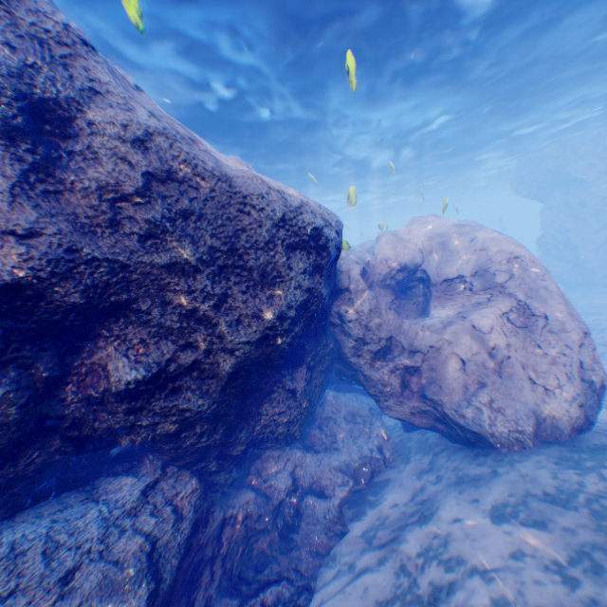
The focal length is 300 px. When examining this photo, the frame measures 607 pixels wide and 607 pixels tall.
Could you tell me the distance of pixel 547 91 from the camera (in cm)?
1584

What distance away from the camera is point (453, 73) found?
12.6 meters

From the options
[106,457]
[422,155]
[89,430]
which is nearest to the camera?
[89,430]

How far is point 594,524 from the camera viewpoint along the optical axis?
3.93 metres

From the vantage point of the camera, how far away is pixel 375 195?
34312 mm

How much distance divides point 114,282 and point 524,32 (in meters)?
15.6

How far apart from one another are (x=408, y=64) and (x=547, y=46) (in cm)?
575

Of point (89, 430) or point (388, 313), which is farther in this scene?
point (388, 313)

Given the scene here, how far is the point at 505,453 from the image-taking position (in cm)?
574

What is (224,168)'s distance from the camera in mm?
4461

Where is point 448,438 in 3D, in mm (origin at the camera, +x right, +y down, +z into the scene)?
(3355, 3135, 7039)

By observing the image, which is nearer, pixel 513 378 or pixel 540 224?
pixel 513 378

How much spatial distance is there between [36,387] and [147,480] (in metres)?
2.30

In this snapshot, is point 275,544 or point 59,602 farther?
point 275,544

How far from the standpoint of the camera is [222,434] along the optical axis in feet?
16.1

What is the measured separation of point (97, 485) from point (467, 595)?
202 inches

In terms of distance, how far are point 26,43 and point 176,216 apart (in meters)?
2.25

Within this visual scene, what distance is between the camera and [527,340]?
275 inches

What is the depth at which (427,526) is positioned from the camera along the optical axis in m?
5.00

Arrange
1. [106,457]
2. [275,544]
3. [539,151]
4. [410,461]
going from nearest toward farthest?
[106,457] → [275,544] → [410,461] → [539,151]

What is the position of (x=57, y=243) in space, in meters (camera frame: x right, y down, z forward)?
(-2.64, -0.64, 3.25)

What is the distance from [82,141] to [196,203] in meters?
1.37

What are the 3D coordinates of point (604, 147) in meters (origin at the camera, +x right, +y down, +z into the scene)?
(24.43, -12.66, 24.62)
